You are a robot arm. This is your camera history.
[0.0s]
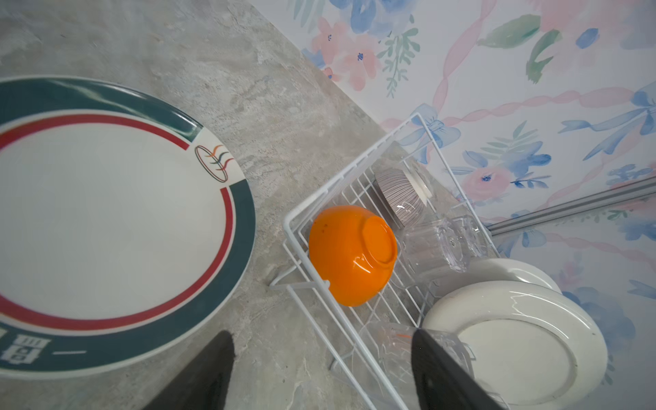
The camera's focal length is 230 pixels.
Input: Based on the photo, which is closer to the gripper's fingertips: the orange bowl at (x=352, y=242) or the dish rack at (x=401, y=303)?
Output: orange bowl
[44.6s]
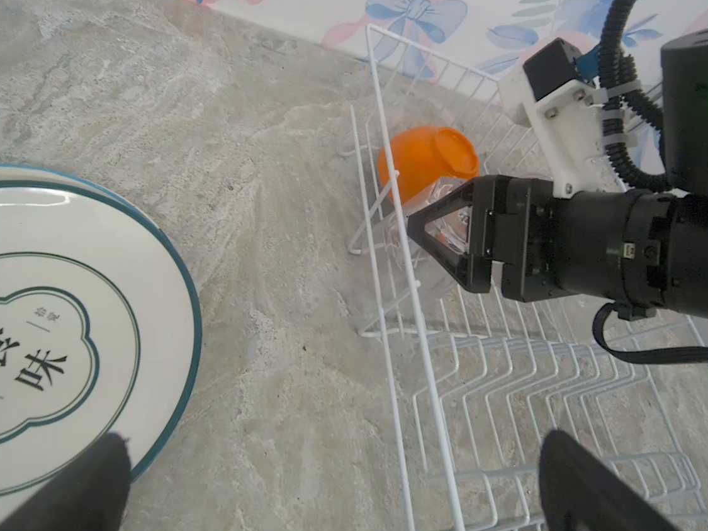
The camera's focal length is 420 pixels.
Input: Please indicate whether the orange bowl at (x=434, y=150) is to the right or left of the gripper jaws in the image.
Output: right
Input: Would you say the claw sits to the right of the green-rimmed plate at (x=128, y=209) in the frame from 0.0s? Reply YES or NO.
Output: YES
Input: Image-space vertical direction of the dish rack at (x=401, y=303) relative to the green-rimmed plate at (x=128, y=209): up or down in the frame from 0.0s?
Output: down
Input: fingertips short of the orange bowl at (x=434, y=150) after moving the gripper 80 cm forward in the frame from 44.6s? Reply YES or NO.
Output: NO
